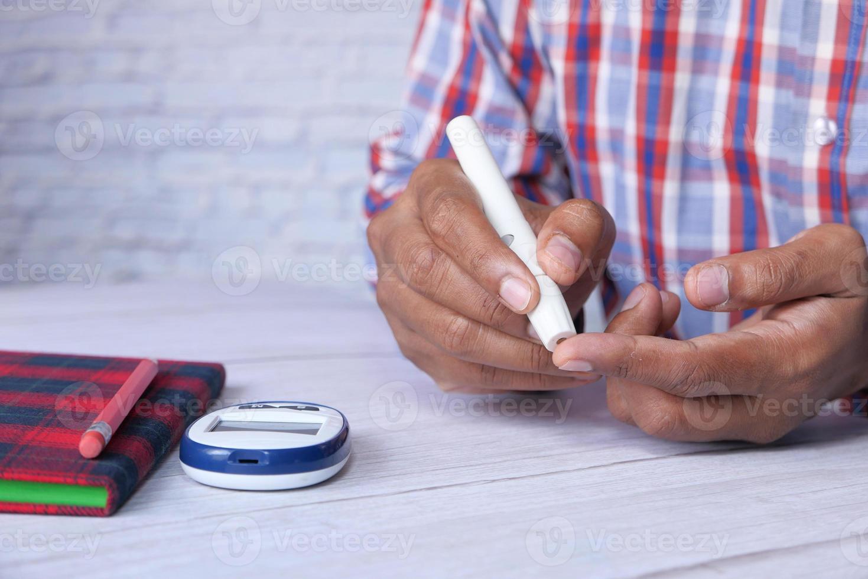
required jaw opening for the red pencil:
0.9 cm
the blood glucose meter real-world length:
6.4 cm
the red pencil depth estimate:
46.6 cm
